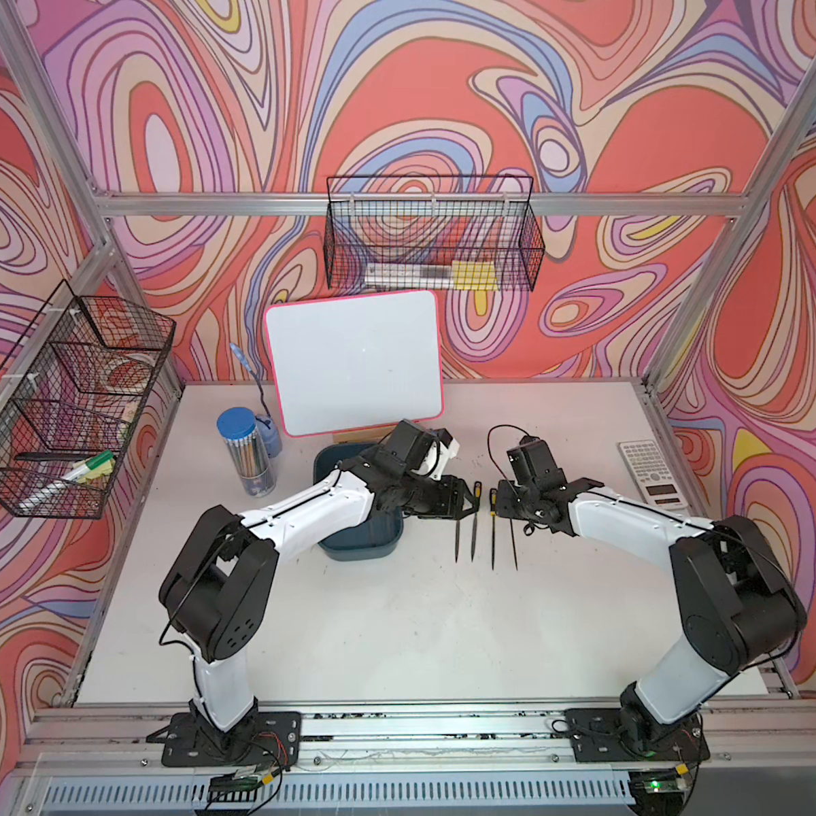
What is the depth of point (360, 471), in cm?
66.4
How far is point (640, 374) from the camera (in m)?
1.26
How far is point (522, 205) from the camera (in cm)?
89.6
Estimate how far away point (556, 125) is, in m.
0.84
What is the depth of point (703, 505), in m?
1.06
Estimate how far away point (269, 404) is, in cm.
103.1
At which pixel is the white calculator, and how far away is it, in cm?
(644, 460), 106.4 cm
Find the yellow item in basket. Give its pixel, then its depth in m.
(462, 271), 0.923 m
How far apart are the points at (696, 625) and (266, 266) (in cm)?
94.1
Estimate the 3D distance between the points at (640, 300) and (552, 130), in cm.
43.4
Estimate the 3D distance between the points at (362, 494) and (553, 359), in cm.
77.5
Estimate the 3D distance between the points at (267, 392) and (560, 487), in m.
0.60
